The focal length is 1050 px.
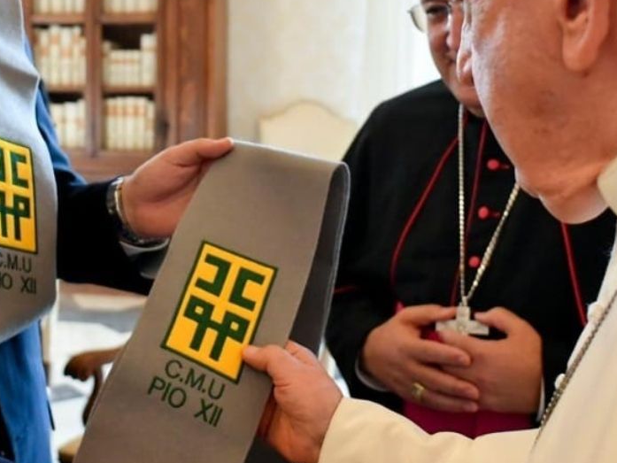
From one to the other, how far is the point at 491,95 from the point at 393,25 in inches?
154

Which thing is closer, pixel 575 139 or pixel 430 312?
pixel 575 139

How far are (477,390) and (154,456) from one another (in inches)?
23.1

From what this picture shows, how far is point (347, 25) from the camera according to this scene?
4.98 m

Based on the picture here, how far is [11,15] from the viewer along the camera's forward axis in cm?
141

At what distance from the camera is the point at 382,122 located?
1953 mm

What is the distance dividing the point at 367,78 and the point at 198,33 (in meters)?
0.80

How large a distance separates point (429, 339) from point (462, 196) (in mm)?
276

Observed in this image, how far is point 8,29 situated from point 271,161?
0.42 metres

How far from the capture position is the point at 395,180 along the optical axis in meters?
1.87

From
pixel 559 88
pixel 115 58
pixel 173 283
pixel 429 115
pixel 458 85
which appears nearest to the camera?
pixel 559 88

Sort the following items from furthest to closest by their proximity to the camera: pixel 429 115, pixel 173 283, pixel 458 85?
1. pixel 429 115
2. pixel 458 85
3. pixel 173 283

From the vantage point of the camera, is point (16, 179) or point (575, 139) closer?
point (575, 139)

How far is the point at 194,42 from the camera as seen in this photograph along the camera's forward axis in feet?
15.5

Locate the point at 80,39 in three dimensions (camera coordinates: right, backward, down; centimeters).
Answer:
(-107, -490, -91)

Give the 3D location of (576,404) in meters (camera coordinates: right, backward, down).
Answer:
(0.21, -0.82, 0.13)

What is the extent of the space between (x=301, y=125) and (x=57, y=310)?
1468 millimetres

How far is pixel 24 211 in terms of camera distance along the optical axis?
1267 mm

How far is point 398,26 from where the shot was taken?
4.75m

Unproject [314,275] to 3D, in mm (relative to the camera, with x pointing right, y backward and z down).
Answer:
(7, -1345, 55)

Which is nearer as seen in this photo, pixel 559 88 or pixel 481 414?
pixel 559 88

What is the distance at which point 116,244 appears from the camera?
144 cm

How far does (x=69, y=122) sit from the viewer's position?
494cm
